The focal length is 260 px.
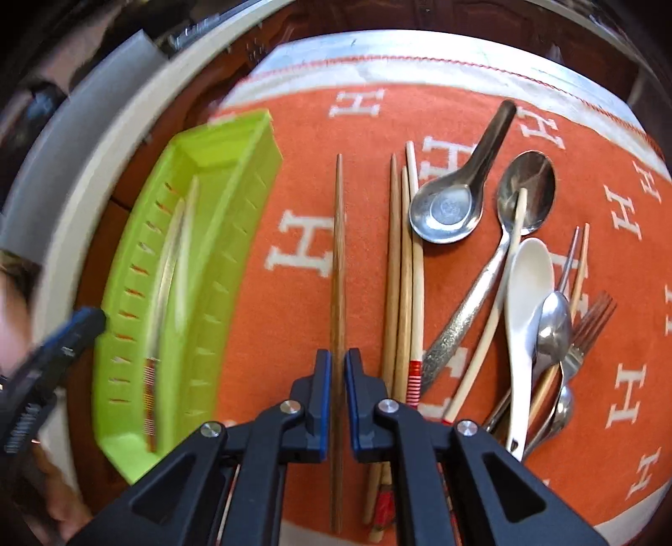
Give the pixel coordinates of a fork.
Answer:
(588, 319)

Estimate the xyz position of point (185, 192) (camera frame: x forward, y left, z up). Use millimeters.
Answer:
(209, 150, 96)

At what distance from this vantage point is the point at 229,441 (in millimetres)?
67

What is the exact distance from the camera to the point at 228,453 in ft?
0.205

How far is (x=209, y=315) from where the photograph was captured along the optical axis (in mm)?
140

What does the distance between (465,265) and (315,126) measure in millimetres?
171

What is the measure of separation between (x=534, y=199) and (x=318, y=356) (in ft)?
0.528

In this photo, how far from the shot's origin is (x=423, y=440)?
0.062 meters

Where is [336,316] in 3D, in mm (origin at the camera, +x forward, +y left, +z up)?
(137, 0, -14)

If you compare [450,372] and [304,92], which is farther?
[304,92]

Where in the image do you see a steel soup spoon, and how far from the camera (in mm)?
(450,208), 142 mm

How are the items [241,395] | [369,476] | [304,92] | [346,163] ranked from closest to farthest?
[369,476], [241,395], [346,163], [304,92]

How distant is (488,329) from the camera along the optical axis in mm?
118

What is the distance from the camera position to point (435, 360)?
0.126 m

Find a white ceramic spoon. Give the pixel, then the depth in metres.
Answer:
(527, 286), 0.111 metres

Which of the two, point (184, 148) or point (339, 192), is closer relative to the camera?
point (339, 192)

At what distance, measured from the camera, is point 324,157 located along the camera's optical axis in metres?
0.181

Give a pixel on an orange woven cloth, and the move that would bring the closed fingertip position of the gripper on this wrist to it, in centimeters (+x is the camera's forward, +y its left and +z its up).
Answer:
(294,294), offset (2.9, 2.7, 3.3)

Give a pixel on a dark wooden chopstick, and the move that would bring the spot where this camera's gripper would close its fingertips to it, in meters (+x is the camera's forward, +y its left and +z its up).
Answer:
(338, 235), offset (0.025, 0.000, 0.069)

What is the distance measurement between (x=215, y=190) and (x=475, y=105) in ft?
0.818

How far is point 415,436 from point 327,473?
3.72 inches

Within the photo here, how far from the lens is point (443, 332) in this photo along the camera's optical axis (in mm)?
129
